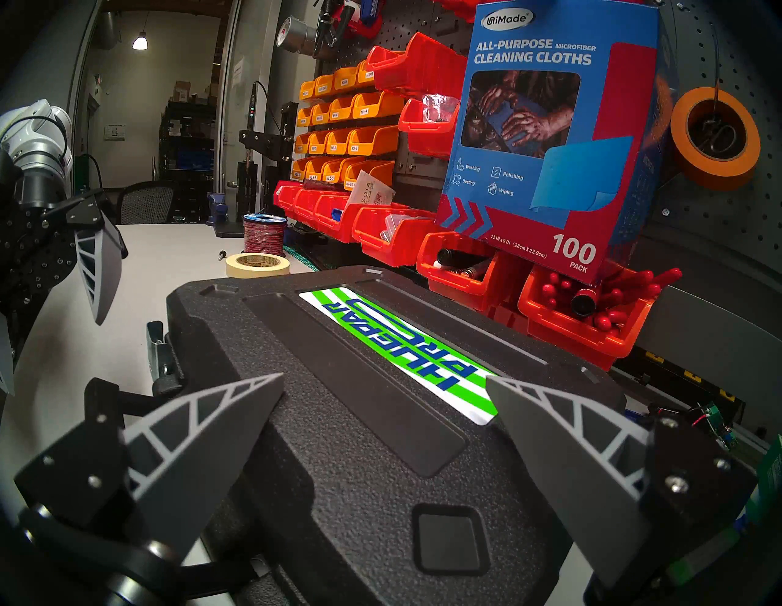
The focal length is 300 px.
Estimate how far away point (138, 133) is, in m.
3.451
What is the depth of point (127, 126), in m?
3.350
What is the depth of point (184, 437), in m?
0.065
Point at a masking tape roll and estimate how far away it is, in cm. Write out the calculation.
Pixel: (248, 264)
Edges: (226, 266), (289, 264)
Span in pixels = √((289 − 226)² + (266 − 264)²) = 63 px
True span ≈ 11.2 cm
Distance from the camera = focal length × true span / span in pixels = 300 × 11.2 / 63 = 53.3 cm
